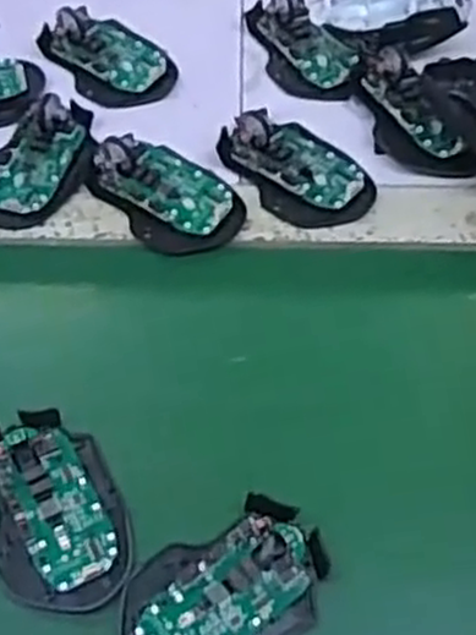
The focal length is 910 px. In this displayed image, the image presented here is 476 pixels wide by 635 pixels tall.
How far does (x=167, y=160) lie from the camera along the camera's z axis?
2.062 ft

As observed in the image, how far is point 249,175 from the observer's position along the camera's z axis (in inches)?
25.02

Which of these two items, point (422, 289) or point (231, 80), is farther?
point (231, 80)

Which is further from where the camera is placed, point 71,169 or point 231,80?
point 231,80

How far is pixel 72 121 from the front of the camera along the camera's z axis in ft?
2.148

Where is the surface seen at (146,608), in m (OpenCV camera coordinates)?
(-0.047, 0.149, 0.463)

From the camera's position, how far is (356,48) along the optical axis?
27.43 inches

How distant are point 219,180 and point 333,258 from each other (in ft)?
0.311

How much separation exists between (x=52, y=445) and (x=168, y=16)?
1.285ft

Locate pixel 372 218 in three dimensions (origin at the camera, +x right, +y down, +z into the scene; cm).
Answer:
(9.0, -6.7, 62.0)

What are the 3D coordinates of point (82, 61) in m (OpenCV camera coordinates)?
(-0.119, -0.196, 0.694)

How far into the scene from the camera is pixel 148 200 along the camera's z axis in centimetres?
61.4

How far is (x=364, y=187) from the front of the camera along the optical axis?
626mm

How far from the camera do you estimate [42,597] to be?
469 mm

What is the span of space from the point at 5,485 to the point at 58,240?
0.181 meters

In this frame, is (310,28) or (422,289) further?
(310,28)

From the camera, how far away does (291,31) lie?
709 millimetres

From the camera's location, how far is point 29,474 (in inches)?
19.70

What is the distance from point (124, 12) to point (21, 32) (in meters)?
0.084

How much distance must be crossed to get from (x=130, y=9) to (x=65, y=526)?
44.4 centimetres
